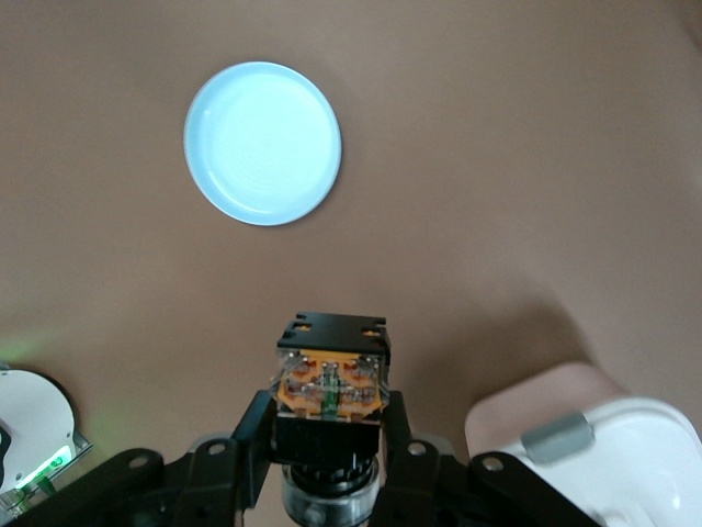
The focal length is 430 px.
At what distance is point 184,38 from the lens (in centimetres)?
49.6

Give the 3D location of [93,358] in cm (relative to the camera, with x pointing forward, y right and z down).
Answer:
(60.9, -37.7, 13.0)

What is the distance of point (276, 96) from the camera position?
0.500 metres

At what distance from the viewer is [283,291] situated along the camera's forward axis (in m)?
0.562

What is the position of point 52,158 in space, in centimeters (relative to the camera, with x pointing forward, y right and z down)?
(54.3, -39.0, -14.1)

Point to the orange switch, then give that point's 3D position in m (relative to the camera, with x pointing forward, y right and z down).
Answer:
(330, 384), at (0.131, -0.007, 0.036)

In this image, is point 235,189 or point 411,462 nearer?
point 411,462

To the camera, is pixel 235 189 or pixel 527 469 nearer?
pixel 527 469

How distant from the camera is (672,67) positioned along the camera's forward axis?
0.463 m

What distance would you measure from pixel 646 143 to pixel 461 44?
24.1 centimetres

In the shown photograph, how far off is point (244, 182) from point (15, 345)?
1.396ft

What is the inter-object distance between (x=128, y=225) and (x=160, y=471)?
0.523 meters

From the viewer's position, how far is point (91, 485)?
9.9 centimetres

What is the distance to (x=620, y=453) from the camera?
0.414 m

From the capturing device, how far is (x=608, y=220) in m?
0.507

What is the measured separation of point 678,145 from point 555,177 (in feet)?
0.449

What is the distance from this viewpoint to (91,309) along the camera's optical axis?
1.937 ft

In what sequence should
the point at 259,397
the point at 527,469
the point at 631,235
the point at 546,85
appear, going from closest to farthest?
the point at 527,469 → the point at 259,397 → the point at 546,85 → the point at 631,235
